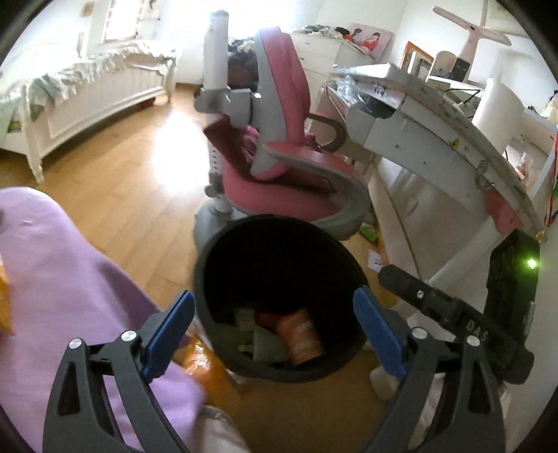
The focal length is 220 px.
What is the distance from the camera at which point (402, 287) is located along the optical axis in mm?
133

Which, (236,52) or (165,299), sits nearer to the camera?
(165,299)

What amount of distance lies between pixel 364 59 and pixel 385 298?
214.1cm

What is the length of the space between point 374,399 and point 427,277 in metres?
0.501

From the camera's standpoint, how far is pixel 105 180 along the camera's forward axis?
927 millimetres

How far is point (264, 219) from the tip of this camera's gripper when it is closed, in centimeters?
25.6

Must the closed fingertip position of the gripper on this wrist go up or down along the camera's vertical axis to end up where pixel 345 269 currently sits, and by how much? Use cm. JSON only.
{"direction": "down", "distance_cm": 3.4}

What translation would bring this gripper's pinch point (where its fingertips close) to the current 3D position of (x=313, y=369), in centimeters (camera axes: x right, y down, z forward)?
(4.7, 13.1, 8.7)

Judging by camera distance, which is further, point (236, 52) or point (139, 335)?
point (236, 52)

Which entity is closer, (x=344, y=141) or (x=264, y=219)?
(x=264, y=219)

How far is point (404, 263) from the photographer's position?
2.399 feet

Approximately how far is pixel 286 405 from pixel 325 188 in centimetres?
66.0

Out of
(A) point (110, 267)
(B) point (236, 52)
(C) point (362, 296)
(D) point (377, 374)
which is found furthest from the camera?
(B) point (236, 52)

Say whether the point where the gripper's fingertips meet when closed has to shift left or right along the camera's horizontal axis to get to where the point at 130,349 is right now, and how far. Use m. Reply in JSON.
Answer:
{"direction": "left", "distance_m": 0.053}

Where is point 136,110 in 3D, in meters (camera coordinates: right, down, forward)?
(-1.461, -1.289, 1.649)

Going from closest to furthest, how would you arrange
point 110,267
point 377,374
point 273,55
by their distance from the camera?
1. point 110,267
2. point 273,55
3. point 377,374

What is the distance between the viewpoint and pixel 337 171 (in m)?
0.348

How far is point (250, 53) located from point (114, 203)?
2.152 meters

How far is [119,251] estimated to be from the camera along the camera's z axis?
712mm

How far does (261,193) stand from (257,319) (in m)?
0.298

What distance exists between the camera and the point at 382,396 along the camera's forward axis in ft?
1.772

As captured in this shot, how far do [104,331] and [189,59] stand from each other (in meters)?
3.594

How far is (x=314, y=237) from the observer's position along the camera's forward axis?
0.398 m

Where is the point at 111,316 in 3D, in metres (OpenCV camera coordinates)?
(-0.115, 0.060, 0.110)

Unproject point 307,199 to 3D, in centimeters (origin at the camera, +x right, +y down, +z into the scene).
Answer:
(7.6, -7.5, 49.0)

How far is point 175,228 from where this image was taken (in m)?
0.873

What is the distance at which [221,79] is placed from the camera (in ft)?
1.548
